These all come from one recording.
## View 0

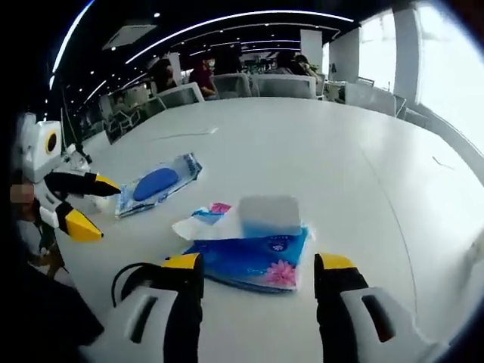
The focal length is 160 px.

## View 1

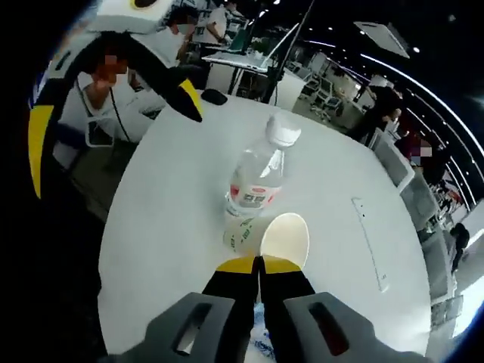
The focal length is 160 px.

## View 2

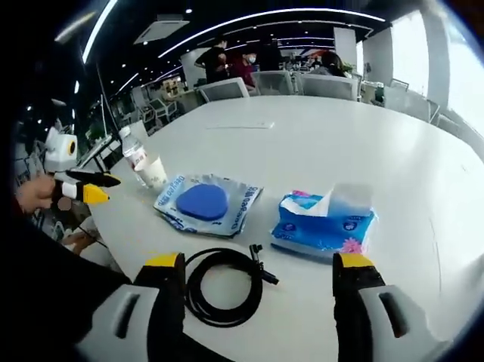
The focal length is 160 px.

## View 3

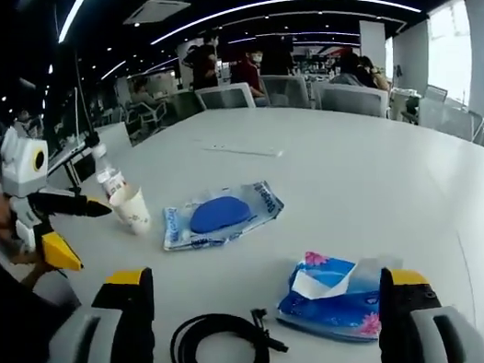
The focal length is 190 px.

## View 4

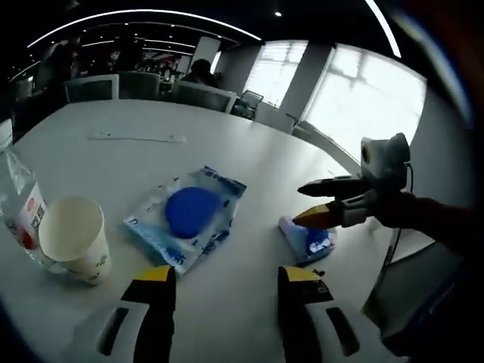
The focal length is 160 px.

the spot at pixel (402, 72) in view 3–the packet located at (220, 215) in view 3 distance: 5.326 m
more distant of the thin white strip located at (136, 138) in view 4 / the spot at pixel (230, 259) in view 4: the thin white strip located at (136, 138) in view 4
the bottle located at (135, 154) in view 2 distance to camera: 0.326 m
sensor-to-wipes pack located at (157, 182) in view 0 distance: 0.305 m
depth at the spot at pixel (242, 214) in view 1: 0.235 m
